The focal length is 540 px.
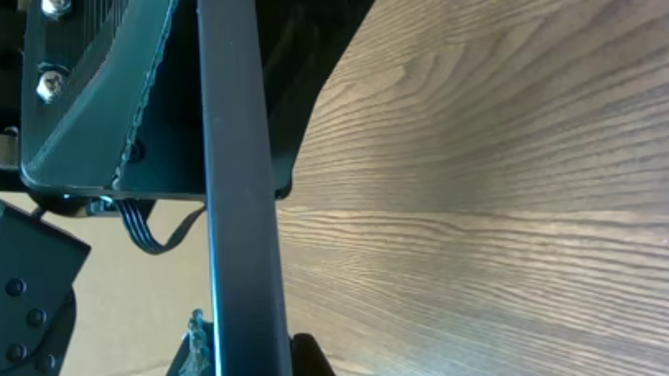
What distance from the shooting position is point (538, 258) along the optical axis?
362 mm

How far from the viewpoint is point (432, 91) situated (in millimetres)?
415

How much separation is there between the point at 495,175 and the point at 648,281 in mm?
110

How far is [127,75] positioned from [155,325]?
767 millimetres

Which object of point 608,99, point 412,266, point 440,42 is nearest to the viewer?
point 608,99

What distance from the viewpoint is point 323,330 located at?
607mm

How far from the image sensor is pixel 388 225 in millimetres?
483

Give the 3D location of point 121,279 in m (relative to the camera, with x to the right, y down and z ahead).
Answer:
(-0.322, 0.138, 0.781)

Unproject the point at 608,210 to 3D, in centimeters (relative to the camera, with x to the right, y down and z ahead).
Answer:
(15.3, 1.2, 31.8)

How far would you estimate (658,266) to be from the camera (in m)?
0.302

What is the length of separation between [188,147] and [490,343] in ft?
1.068

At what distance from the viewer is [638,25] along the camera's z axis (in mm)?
289

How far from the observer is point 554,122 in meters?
0.336

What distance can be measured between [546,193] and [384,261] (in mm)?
182

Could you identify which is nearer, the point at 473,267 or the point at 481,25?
the point at 481,25

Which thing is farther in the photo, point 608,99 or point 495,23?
point 495,23

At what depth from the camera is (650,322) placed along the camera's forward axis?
310 mm

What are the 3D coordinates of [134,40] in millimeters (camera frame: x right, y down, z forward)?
(-43, -32, 110)

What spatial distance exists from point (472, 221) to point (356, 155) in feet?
0.467

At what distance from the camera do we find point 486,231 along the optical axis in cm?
39.3

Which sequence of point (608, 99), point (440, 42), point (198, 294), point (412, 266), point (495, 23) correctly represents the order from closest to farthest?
1. point (608, 99)
2. point (495, 23)
3. point (440, 42)
4. point (412, 266)
5. point (198, 294)

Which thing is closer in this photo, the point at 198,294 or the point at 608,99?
the point at 608,99

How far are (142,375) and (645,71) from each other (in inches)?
30.06
